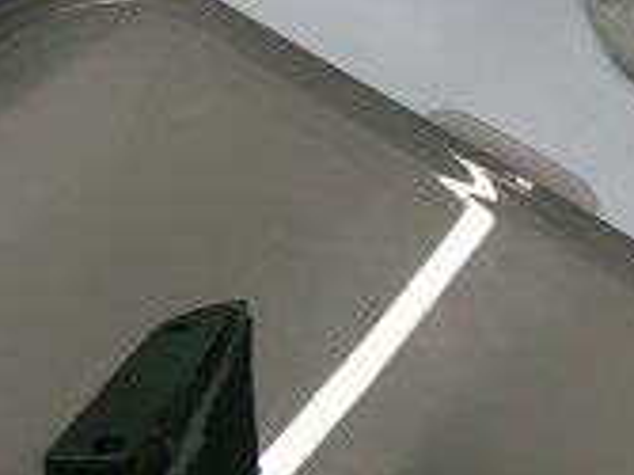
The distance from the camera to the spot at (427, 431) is 14.5 centimeters.
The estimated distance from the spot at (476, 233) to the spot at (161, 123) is 7.4 centimeters.
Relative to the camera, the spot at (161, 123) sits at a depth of 18.9 centimeters.
